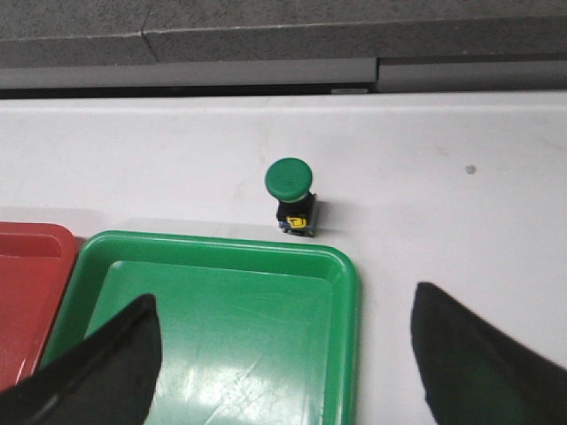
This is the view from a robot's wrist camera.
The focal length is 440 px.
To be in line with the green tray seen at [259, 316], the fingertips should slide 2.3 centimeters to the left.
The gripper's remaining advance to be level with the green tray seen at [259, 316] is 21.3 centimeters.
The green cap seen at [288, 176] sits 23.0 centimeters from the gripper's fingertips.
